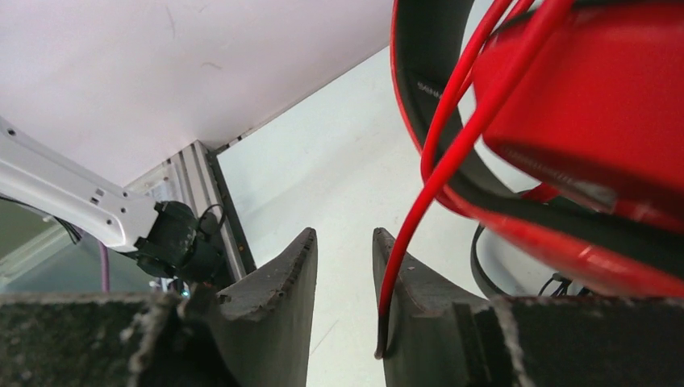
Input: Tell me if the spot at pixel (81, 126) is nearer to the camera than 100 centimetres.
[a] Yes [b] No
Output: a
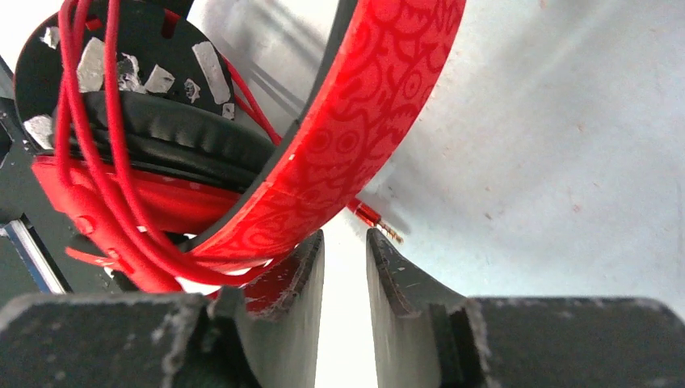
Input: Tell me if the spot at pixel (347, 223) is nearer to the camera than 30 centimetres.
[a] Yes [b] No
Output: a
